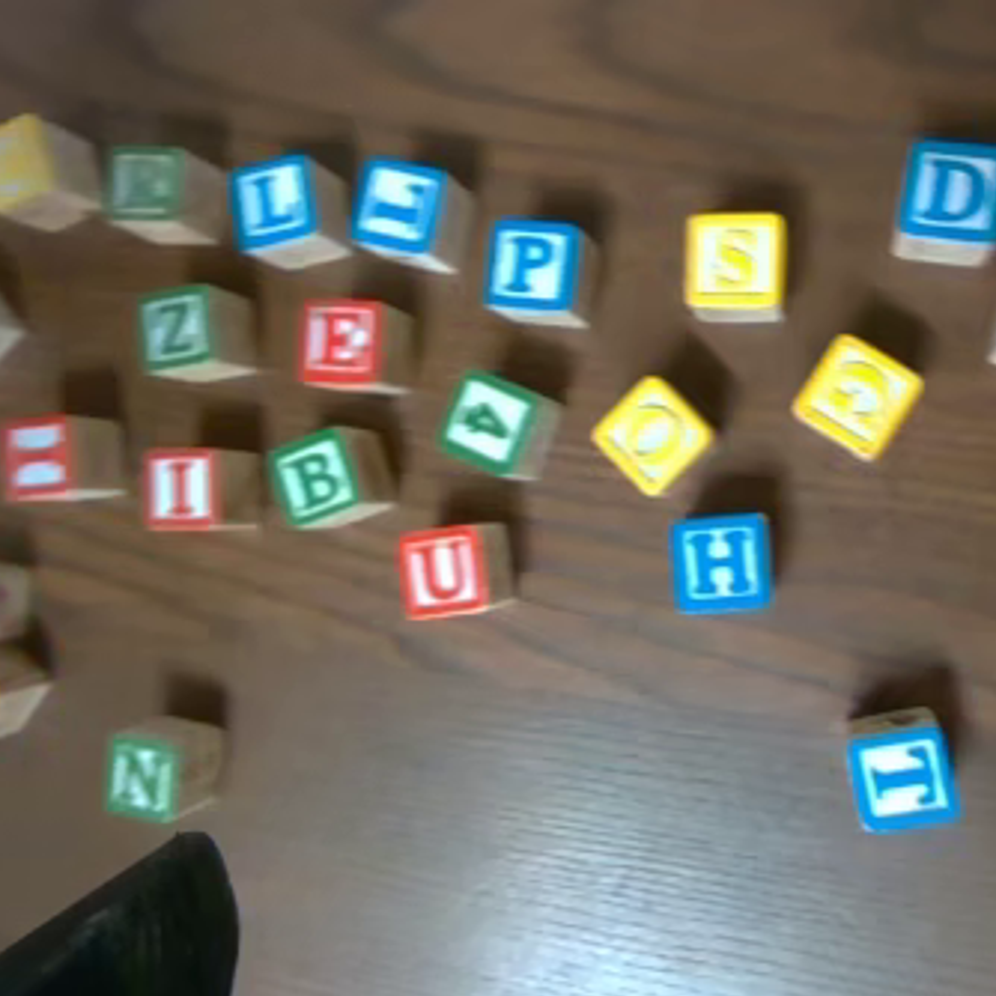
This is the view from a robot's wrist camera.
Moving a pointer rightward across the image, is the block at (x=860, y=392) reached after the yellow cube at (x=654, y=433)?
Answer:
yes
With zero at the image's left edge, would a horizontal ruler reading at the yellow cube at (x=654, y=433) exceed one at the block at (x=860, y=392)?
Answer:
no
